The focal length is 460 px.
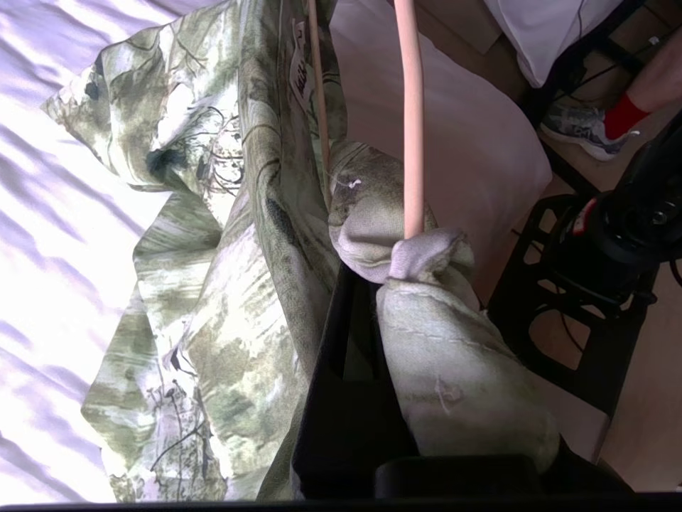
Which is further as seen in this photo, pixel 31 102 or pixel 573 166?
pixel 573 166

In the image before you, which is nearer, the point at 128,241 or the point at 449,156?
the point at 128,241

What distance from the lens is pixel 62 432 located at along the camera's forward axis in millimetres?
362

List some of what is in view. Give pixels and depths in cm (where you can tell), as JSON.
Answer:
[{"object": "hanger", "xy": [410, 114]}, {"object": "red sock", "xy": [621, 114], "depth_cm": 129.9}, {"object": "shirt", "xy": [210, 298]}]

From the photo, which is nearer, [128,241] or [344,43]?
[128,241]

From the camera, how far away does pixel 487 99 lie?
599 millimetres

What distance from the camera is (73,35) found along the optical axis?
0.46m

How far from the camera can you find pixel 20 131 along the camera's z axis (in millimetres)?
423

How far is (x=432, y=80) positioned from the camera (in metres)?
0.57

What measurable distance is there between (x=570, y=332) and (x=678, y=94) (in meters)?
1.04

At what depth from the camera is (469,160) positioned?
566mm

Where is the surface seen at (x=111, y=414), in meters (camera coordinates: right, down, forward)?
(-0.179, 0.124, 0.358)

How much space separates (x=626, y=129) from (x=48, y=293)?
1.49m

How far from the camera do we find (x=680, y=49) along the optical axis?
1079mm

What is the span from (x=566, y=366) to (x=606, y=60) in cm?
134.7

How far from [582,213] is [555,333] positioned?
0.13 metres

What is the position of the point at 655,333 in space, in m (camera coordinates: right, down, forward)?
(0.969, 0.238, 1.372)

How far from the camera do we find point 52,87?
440 mm
